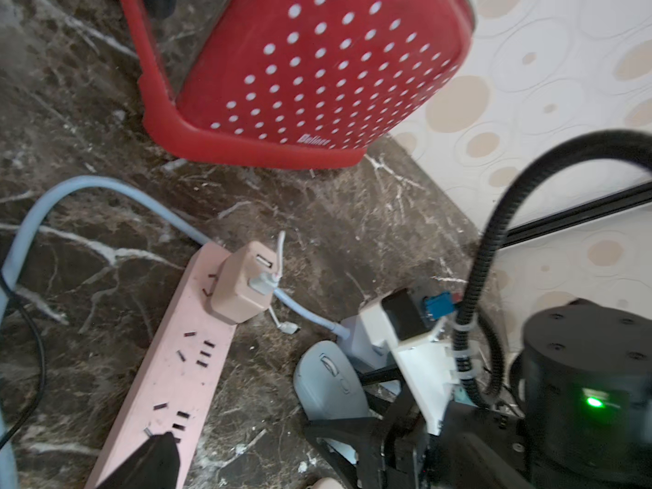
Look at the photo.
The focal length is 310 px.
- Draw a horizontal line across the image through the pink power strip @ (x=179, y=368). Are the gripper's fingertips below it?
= Yes.
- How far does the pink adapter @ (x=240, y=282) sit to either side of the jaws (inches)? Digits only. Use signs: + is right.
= -1.7
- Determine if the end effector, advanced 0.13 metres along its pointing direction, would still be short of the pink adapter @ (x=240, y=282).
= No.
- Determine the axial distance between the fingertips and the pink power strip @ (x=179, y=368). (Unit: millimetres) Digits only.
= 84
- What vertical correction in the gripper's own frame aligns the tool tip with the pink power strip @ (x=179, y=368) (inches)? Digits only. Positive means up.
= -1.8
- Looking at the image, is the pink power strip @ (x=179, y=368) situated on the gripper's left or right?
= left
